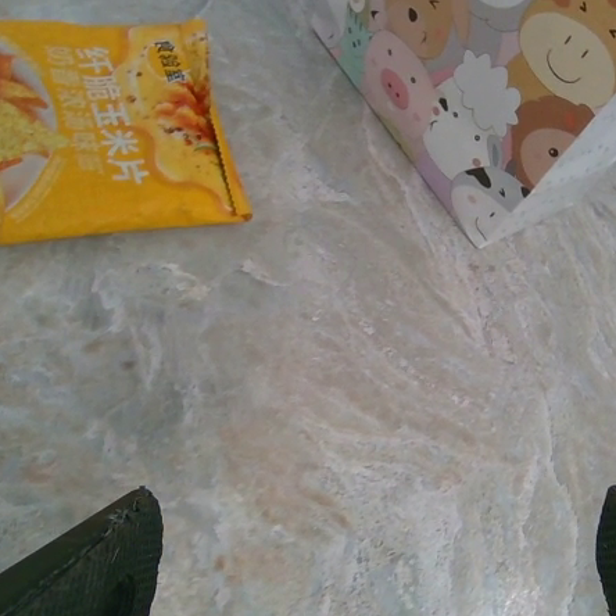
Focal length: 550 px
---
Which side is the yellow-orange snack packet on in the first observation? left
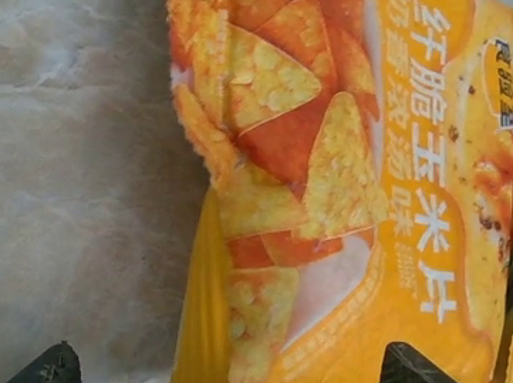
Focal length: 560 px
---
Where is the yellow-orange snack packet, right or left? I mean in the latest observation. right
